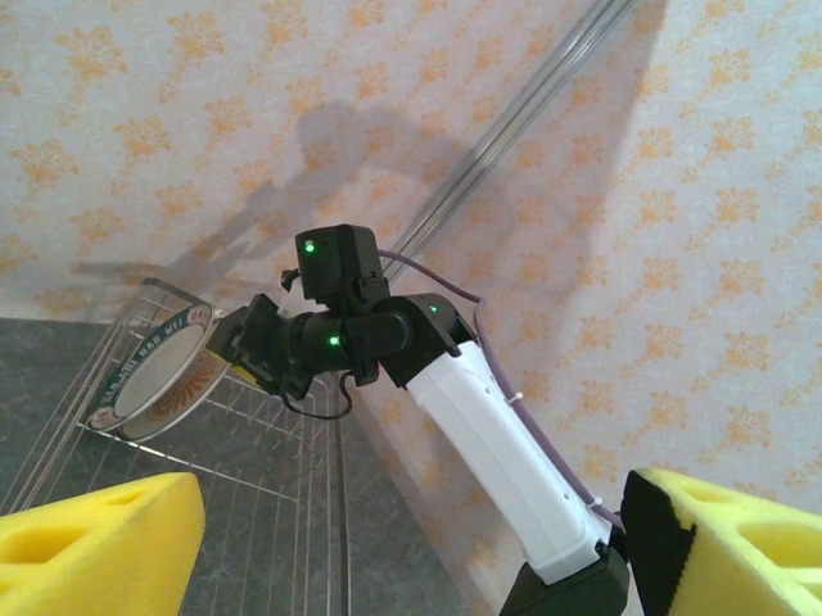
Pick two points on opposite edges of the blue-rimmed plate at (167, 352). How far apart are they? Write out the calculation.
True span ≈ 18.0 cm
Opposite edges: (97, 429), (209, 305)
Span in the image = √((209 - 97)² + (429 - 305)²) = 167 px
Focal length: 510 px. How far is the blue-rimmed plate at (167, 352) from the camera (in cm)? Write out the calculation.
Depth = focal length × true span / span in the image = 510 × 18.0 / 167 = 55.0 cm
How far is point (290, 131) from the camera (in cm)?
63.4
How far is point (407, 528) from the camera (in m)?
0.794
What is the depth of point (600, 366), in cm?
73.6
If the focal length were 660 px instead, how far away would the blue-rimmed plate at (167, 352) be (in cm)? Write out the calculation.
Depth = focal length × true span / span in the image = 660 × 18.0 / 167 = 71.1 cm
